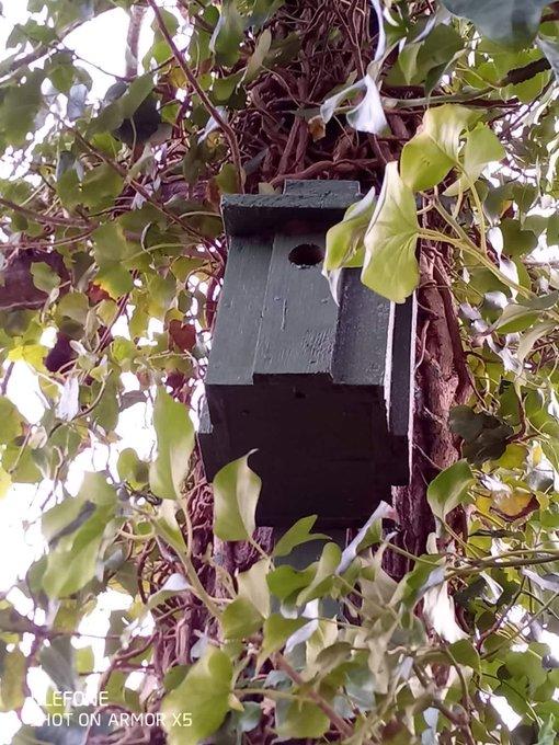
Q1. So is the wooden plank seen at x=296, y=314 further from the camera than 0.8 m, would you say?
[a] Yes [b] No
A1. a

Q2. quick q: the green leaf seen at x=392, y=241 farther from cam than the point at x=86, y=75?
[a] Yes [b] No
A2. b

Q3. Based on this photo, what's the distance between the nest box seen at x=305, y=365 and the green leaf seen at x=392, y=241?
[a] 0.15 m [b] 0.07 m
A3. a

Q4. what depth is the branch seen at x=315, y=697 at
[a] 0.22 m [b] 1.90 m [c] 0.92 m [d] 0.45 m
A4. c

